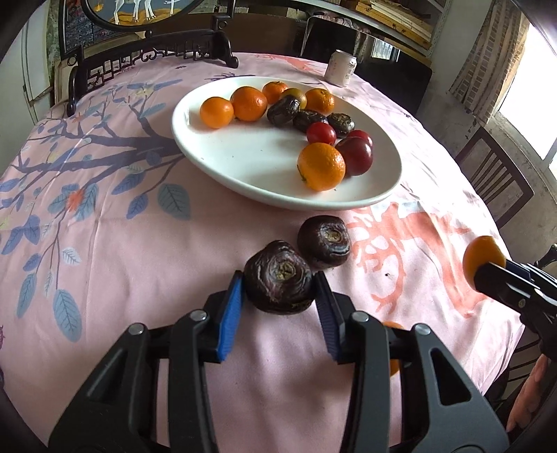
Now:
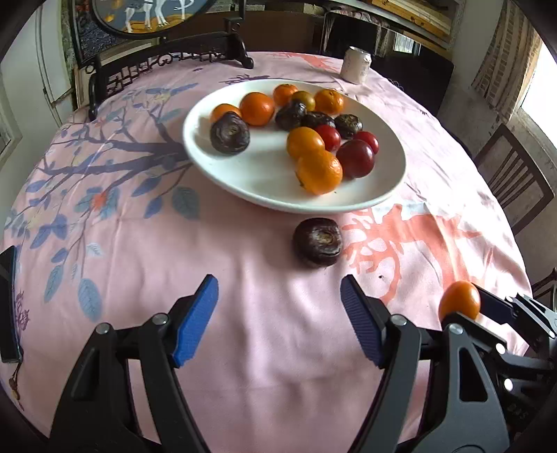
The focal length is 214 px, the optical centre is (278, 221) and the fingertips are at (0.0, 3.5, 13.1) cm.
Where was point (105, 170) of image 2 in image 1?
[82, 166]
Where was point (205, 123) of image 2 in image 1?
[195, 116]
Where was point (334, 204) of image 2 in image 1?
[338, 200]
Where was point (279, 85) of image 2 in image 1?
[269, 83]
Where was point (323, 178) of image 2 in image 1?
[328, 173]
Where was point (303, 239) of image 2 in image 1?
[311, 238]
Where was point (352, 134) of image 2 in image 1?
[345, 133]
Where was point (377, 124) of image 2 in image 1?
[368, 123]
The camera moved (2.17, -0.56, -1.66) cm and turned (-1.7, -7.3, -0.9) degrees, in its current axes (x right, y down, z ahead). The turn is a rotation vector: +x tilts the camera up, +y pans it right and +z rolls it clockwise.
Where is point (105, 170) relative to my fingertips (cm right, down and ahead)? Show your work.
Same point in image 1: (82, 166)
Lens distortion: too large to triangulate
Estimated depth ~ 19.6 cm
Right of the camera ~ -21.5 cm
Down from the camera ~ -6.3 cm
Offset = (right, down, depth) - fingertips = (-21.5, -6.3, 19.6) - (0.0, 3.5, 13.1) = (-21.5, -9.8, 6.5) cm
Between the fingers? no
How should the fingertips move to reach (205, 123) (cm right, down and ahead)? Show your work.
Same point in image 1: (195, 116)
Lens distortion: too large to triangulate
Estimated depth ~ 21.9 cm
Right of the camera ~ -8.5 cm
Down from the camera ~ -11.2 cm
Offset = (right, down, depth) - fingertips = (-8.5, -11.2, 21.9) - (0.0, 3.5, 13.1) = (-8.5, -14.7, 8.8) cm
Between the fingers? no
